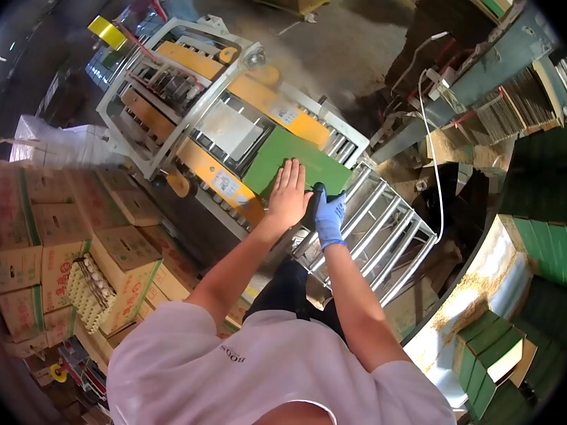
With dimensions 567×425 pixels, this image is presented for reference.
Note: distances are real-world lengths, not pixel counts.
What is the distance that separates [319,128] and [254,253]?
39.3 centimetres

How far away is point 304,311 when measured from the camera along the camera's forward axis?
0.567 meters

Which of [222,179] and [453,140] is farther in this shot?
[453,140]

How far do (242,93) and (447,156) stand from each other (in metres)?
0.842

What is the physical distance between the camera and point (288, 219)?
507 millimetres

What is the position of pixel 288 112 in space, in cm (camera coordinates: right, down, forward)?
(1.8, -28.5, 57.5)

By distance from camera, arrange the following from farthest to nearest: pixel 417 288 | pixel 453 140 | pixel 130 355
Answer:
pixel 417 288
pixel 453 140
pixel 130 355

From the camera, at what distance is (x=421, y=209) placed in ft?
4.116

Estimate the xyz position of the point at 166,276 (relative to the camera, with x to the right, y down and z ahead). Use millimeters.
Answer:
(-656, 370, 1070)

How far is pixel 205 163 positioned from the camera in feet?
2.033

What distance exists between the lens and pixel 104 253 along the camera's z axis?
0.763 m

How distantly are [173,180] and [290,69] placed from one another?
1.314 m

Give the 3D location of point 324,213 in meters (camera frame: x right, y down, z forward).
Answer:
(0.097, 0.002, 0.509)

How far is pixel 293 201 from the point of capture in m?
0.524

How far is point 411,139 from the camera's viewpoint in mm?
838

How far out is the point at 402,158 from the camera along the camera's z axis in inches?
49.67

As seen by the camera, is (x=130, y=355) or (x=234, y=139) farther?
(x=234, y=139)

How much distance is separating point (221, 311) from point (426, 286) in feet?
3.572

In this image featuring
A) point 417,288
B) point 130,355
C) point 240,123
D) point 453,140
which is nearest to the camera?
point 130,355

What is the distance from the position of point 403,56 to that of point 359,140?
1.213 feet

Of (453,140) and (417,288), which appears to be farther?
(417,288)

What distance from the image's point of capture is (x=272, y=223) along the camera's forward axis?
489 millimetres

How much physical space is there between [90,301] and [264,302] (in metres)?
0.851
